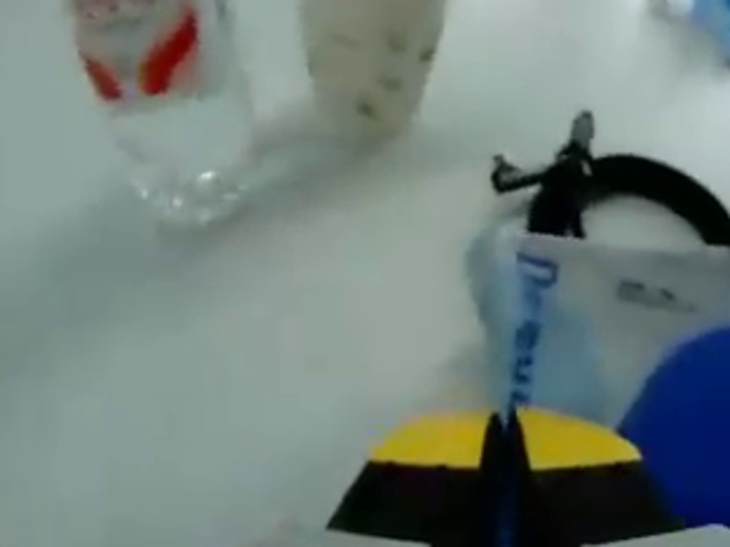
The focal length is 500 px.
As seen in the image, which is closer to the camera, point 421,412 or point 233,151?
point 421,412

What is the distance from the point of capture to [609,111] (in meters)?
0.234

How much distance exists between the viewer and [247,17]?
281mm

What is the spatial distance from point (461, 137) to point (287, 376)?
133 mm

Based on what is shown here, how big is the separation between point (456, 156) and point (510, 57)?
0.095m

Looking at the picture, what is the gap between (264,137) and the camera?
0.219 meters

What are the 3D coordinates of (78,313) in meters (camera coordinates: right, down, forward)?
(-0.113, 0.019, 0.171)

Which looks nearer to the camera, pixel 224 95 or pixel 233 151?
pixel 224 95

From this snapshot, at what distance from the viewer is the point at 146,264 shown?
183 mm

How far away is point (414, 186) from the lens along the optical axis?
0.666 ft

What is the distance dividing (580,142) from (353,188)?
9.9 cm

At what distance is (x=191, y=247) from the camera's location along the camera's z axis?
0.187 metres

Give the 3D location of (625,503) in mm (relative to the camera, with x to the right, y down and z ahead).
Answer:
(39, 40, 68)

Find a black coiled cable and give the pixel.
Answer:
[632, 174]

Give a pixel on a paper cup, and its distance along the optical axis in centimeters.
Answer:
(372, 15), 16.1 centimeters

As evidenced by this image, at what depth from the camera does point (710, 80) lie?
0.258 meters

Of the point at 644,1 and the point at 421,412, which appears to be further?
the point at 644,1

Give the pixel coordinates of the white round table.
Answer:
[80,355]

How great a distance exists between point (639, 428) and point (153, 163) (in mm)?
180

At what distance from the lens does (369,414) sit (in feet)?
0.501

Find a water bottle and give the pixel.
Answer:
[163,3]
